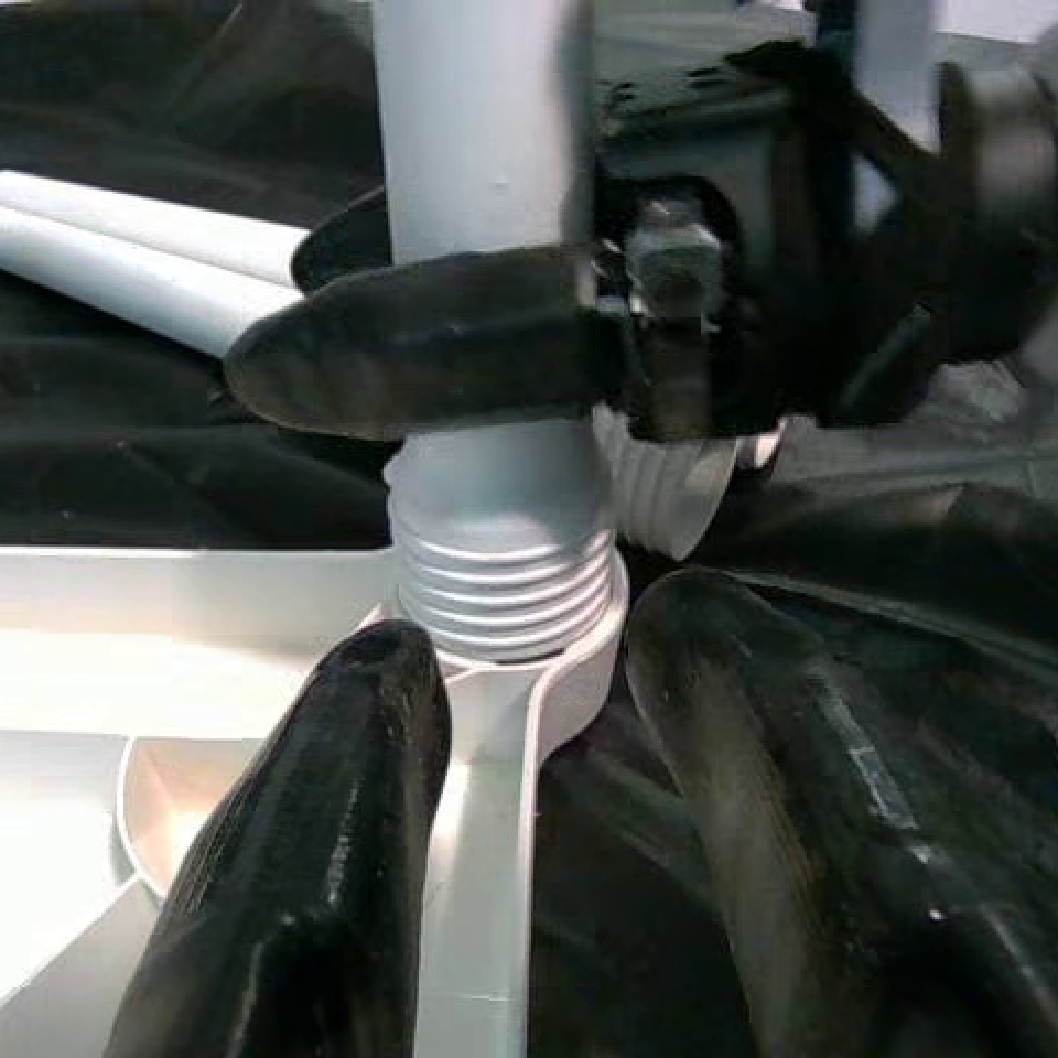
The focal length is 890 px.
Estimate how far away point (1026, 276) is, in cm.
13.6
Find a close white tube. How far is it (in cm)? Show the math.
Pixel: (192, 303)
Endpoints: (97, 306), (116, 238)
Apparent span = √((116 − 97)² + (306 − 238)²) = 71 px
Real span ≈ 2.7 cm
Depth = focal length × real span ÷ apparent span = 890 × 2.7 ÷ 71 = 33.8 cm
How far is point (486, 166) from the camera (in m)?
0.143
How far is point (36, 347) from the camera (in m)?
0.313
